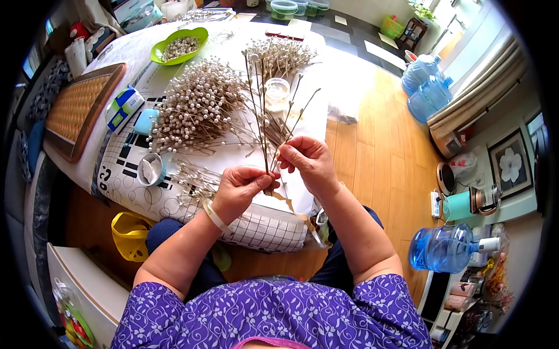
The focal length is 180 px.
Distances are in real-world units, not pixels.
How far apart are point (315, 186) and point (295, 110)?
0.276 meters

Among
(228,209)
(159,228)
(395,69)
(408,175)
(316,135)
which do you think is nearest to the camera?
(228,209)

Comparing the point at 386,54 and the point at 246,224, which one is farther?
the point at 386,54

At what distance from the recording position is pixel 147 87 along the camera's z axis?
0.461 metres

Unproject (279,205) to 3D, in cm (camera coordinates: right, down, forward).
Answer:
(0.8, 7.6, 39.6)

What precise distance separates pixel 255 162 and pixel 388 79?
150.0cm

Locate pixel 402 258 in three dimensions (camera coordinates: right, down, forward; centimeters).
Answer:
(71.9, 49.5, 73.9)

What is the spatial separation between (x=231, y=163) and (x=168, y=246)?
0.238 m

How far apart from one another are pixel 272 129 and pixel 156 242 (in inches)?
15.16

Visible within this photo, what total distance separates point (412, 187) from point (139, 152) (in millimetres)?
1352

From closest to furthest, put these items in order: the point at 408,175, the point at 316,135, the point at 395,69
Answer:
1. the point at 316,135
2. the point at 408,175
3. the point at 395,69

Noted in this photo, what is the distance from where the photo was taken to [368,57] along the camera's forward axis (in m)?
1.295

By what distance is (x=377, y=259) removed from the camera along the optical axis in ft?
0.860

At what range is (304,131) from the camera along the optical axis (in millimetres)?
463

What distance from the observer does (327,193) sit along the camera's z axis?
0.279m

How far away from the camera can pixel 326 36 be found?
1.306 meters

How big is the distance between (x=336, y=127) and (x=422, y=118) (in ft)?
2.973

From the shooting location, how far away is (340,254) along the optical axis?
0.353m

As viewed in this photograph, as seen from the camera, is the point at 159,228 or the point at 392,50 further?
the point at 392,50

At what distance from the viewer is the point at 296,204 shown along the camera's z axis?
16.22 inches

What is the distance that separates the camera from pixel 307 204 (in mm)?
419

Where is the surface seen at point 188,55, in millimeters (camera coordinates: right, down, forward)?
(-316, -423, 489)

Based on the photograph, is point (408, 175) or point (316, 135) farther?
point (408, 175)
